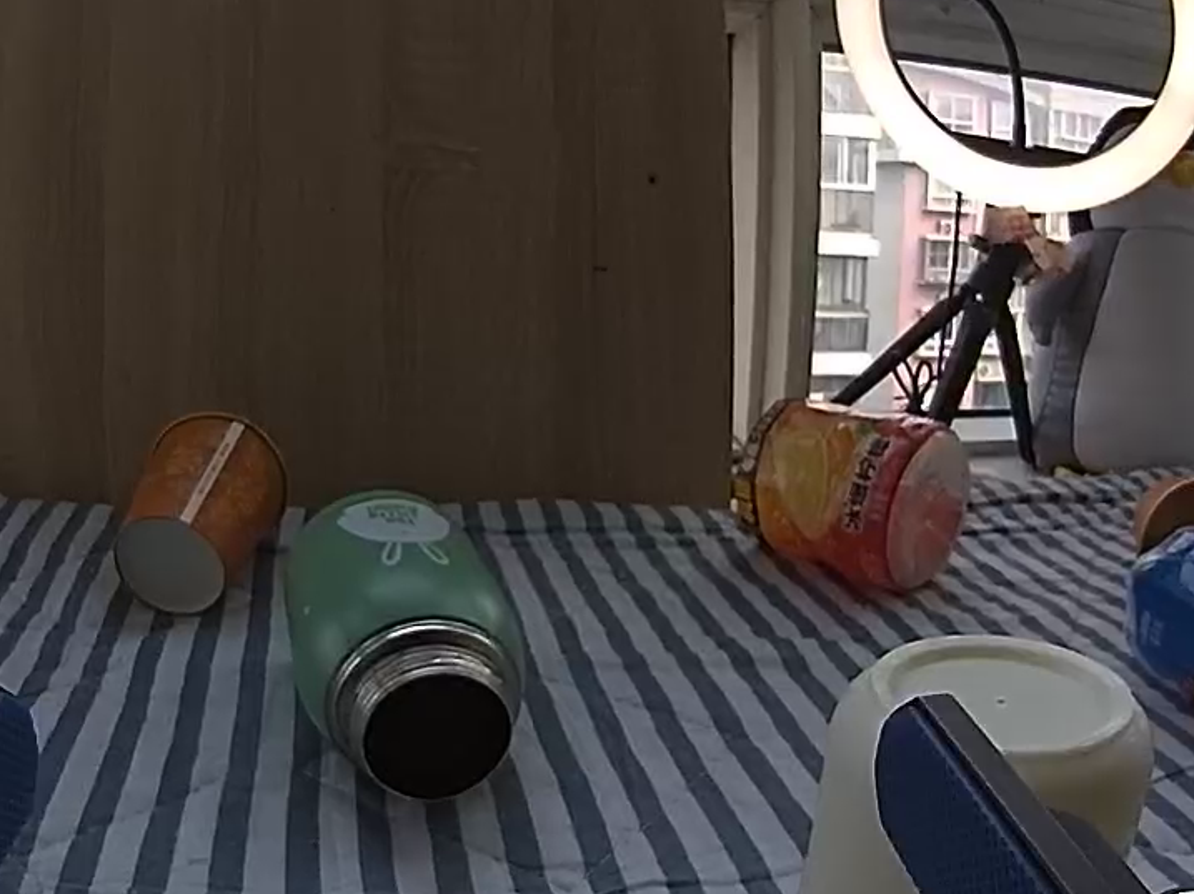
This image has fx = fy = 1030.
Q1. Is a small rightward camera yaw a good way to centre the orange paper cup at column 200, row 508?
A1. No.

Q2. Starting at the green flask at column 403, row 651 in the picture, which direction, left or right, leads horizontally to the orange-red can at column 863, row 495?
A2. Right.

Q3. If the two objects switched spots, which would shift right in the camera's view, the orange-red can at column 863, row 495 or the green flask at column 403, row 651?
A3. The green flask.

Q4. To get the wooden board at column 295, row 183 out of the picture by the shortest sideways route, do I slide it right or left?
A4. Left.

